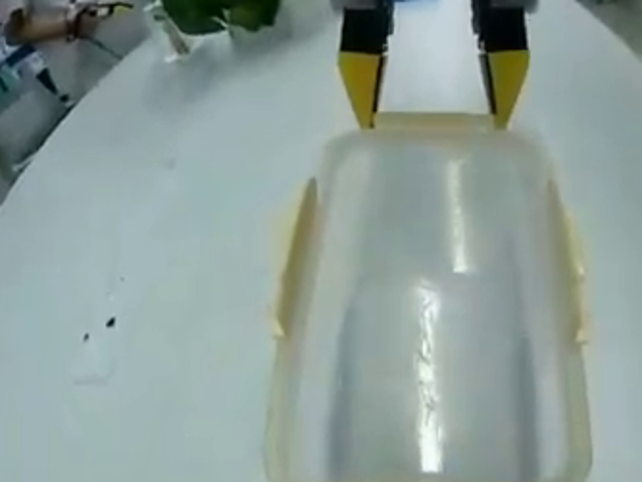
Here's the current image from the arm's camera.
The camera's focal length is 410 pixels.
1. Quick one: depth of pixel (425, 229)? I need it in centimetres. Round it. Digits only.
24
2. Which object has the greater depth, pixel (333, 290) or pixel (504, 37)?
pixel (333, 290)
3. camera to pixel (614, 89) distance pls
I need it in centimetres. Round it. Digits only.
36
